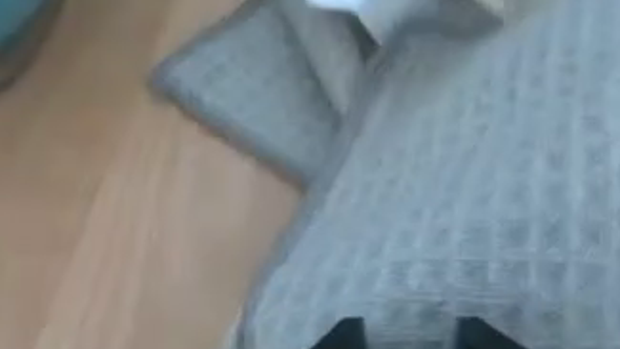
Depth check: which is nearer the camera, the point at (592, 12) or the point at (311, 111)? point at (592, 12)
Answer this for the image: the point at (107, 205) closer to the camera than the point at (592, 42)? nope
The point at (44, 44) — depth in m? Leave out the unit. 0.209
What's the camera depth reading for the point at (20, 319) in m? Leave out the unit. 0.155
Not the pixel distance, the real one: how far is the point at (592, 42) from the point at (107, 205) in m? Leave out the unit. 0.131
